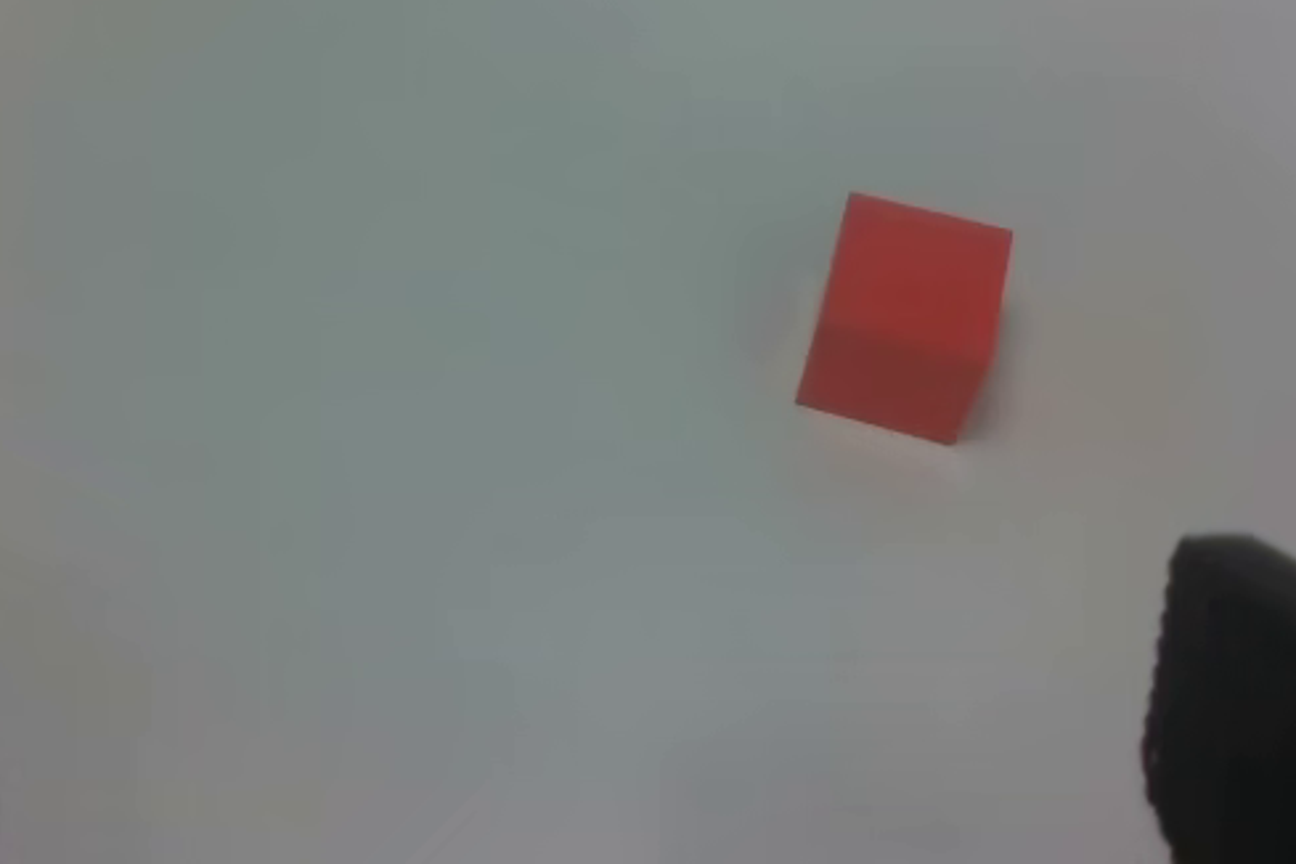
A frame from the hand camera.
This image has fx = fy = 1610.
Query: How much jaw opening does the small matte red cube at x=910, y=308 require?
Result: I'd put it at 4 cm.
